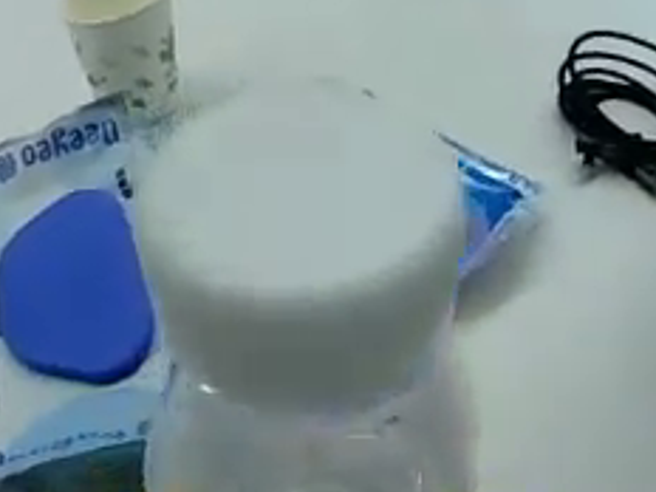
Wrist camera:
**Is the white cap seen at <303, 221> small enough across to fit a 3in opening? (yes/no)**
yes

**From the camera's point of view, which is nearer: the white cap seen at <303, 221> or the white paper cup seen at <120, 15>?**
the white cap

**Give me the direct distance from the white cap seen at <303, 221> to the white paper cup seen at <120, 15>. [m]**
0.274m

